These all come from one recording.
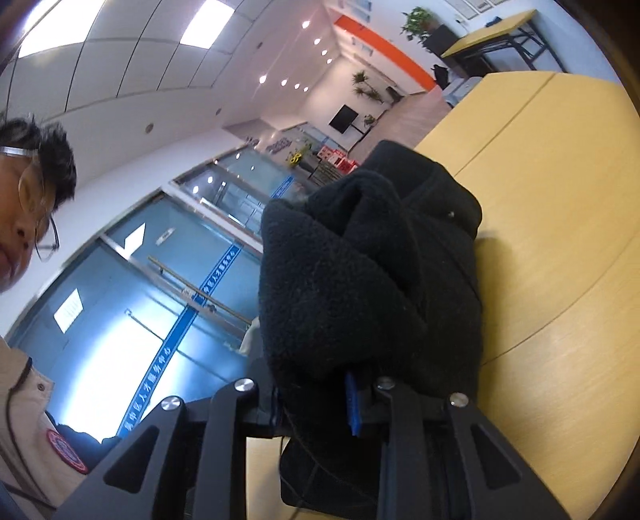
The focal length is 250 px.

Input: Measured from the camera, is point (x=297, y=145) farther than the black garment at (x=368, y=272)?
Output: Yep.
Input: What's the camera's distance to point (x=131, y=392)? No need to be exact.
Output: That's 1.2 m.
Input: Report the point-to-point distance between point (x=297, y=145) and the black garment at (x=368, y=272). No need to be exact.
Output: Approximately 6.1 m.
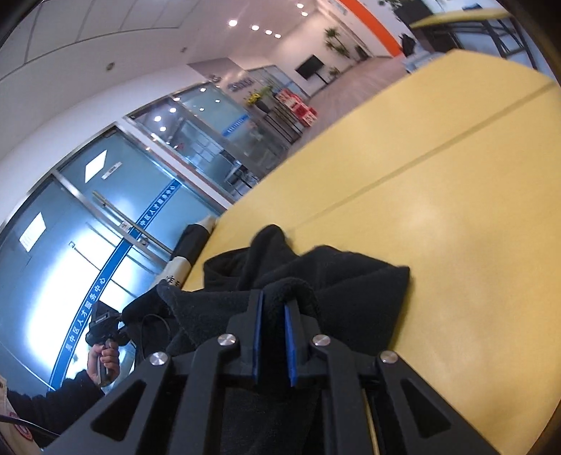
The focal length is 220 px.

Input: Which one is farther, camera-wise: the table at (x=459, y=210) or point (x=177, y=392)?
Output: That would be the table at (x=459, y=210).
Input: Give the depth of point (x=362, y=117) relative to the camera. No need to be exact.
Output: Around 0.5 m.
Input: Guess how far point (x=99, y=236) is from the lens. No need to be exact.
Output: I'd estimate 1.4 m.
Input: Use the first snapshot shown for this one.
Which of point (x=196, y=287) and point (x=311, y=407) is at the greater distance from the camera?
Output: It's point (x=196, y=287).
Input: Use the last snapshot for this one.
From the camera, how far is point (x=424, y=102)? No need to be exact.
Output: The camera is 0.3 m from point (x=424, y=102).
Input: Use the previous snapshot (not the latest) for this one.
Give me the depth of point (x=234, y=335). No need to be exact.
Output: Its depth is about 2.0 m.
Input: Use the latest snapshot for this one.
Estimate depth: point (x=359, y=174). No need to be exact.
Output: That's 0.3 m.
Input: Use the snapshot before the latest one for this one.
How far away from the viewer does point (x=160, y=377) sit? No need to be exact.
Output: Estimated at 1.4 m.
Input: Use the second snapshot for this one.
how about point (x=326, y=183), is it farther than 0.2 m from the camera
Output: Yep.
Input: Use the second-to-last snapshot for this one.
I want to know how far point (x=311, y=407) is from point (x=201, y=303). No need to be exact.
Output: Around 2.1 m.
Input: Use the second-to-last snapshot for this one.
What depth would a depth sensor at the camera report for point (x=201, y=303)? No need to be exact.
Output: Close to 2.0 m.
